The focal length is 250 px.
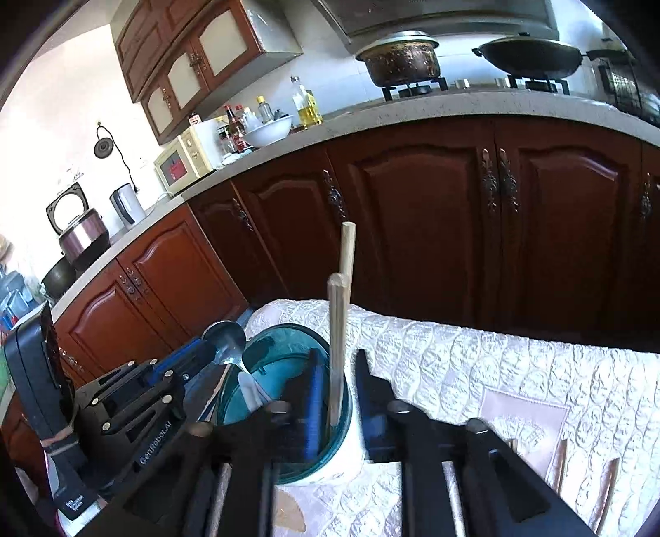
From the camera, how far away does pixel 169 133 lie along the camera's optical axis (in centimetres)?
108.6

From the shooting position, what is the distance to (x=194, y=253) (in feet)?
3.474

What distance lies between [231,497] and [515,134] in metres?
0.595

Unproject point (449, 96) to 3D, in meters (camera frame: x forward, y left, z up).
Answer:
(0.335, -0.221, 0.371)

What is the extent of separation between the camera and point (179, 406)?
0.381 ft

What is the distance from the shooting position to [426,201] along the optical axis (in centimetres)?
54.1

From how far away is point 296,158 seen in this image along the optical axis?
0.614 metres

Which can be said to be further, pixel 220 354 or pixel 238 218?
pixel 238 218

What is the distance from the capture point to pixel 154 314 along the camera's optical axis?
91.8cm

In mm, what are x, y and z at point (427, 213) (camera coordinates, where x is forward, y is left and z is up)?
(562, -229, 192)

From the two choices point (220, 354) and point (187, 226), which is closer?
point (220, 354)

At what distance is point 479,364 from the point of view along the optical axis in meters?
0.214

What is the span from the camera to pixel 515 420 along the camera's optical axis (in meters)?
0.177

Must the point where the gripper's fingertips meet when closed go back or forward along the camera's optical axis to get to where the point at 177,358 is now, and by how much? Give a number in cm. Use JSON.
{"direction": "forward", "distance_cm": 2.8}

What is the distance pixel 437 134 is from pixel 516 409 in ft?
1.640

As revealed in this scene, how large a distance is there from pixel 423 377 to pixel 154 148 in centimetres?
187.8

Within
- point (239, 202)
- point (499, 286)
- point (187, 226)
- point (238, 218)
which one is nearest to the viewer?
point (499, 286)

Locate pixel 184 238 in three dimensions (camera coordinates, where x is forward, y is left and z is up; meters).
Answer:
(1.005, 0.675, 0.250)

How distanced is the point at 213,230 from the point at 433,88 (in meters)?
1.031

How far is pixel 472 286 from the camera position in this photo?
628 millimetres

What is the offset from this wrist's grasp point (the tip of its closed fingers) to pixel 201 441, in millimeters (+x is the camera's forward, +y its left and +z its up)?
(-70, 39, -7)

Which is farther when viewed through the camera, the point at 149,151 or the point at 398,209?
the point at 149,151

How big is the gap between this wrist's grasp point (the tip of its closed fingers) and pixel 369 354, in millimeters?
164

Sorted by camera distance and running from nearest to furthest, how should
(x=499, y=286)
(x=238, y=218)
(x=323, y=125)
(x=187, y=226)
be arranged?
(x=323, y=125), (x=499, y=286), (x=238, y=218), (x=187, y=226)

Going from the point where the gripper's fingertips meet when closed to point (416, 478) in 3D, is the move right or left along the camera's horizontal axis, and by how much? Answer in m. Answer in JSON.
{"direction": "right", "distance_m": 0.019}

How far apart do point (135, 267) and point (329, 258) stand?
0.812 m

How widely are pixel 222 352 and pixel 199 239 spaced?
1077mm
